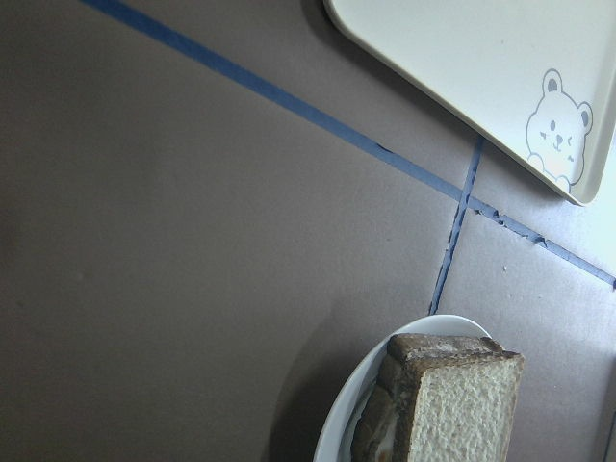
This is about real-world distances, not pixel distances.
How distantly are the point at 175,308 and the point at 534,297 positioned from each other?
0.327m

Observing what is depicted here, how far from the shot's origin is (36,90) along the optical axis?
0.196m

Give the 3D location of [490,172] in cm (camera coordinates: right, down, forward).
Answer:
(14.9, -4.9, 36.4)

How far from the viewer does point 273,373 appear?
10.72 inches

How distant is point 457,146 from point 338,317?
0.160m

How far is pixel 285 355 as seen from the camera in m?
0.276

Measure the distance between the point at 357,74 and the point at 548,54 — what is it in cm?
21.1

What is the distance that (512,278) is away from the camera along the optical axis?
0.389 metres

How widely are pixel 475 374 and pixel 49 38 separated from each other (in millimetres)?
293

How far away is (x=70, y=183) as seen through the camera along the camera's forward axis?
0.676 ft

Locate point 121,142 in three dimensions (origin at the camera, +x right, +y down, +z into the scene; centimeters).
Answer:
(-9.0, -4.4, 21.6)

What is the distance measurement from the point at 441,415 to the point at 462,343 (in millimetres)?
56

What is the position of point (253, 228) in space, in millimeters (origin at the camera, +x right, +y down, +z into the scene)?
(-31, -2, 257)

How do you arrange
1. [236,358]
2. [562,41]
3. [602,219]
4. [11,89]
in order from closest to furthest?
[11,89]
[236,358]
[562,41]
[602,219]

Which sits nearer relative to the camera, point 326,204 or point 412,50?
point 326,204

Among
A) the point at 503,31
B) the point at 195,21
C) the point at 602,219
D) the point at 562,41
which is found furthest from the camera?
the point at 602,219

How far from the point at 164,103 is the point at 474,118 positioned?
9.02 inches

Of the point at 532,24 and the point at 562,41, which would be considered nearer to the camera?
the point at 532,24

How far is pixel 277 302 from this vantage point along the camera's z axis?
0.884 ft

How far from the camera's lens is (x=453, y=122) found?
336 mm

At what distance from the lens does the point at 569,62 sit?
0.406 m

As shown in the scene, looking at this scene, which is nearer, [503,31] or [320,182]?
[320,182]

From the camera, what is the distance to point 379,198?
0.999 ft
